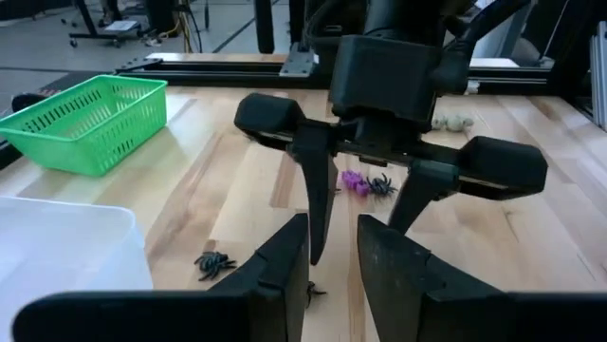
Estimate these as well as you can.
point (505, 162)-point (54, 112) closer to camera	Point (505, 162)
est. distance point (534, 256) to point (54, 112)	51.7cm
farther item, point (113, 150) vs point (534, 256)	Point (113, 150)
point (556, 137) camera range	38.2cm
